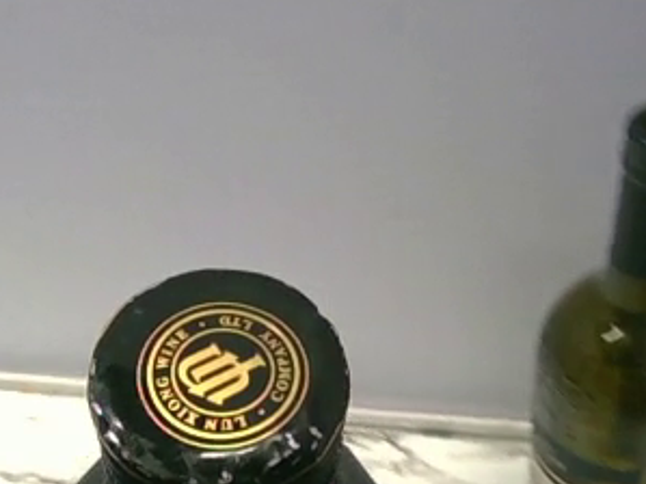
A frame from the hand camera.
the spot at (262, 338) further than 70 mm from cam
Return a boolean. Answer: True
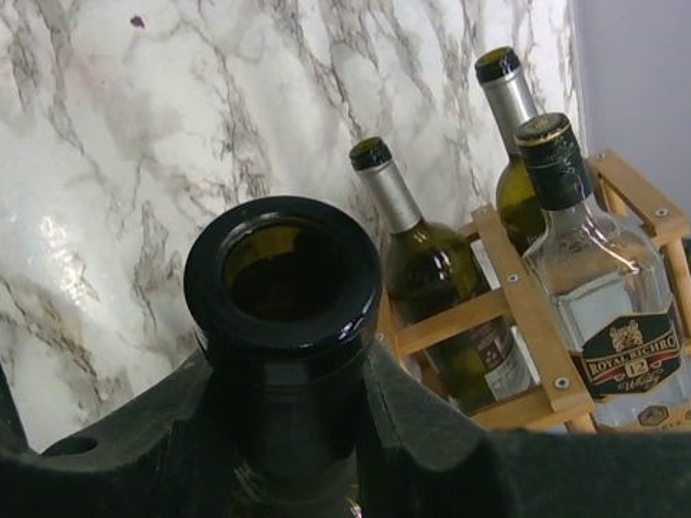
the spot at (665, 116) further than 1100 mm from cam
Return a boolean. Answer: False
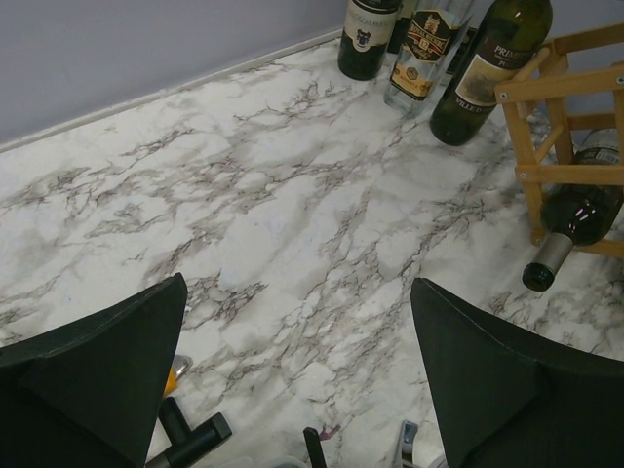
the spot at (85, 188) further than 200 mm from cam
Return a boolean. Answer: True
